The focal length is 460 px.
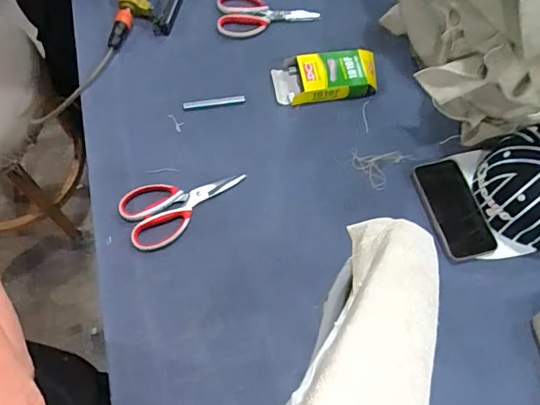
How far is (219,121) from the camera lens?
77.2cm

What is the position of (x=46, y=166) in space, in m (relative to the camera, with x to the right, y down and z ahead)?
(-0.762, -0.123, 1.573)

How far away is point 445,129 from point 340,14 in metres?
0.306

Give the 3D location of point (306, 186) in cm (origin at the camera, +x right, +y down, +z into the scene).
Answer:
(5.7, -2.4, 72.0)

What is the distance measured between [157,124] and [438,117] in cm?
46.7

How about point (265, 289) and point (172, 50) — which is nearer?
point (265, 289)

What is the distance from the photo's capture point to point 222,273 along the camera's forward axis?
66.8 centimetres

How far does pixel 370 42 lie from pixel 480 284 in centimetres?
46.2

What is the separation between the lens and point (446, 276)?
65.5 cm

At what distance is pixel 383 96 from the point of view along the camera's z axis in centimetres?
80.1

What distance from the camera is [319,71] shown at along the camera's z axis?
0.776m

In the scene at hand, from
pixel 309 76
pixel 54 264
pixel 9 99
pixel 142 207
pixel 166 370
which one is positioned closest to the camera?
pixel 166 370

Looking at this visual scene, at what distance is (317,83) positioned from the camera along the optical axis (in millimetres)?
766

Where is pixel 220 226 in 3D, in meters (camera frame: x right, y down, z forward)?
(-0.074, 0.035, 0.690)

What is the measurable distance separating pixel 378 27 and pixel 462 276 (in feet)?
1.553

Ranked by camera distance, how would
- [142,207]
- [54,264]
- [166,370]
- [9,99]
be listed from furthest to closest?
[54,264] > [9,99] > [142,207] > [166,370]

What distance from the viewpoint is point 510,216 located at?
661mm

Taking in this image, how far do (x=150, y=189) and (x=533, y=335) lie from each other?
58.6cm

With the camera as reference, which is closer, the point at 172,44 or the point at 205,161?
the point at 205,161

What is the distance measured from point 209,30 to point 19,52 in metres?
0.655

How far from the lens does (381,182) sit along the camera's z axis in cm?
72.7

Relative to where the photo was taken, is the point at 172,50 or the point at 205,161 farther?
the point at 172,50

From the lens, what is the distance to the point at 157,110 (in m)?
0.781
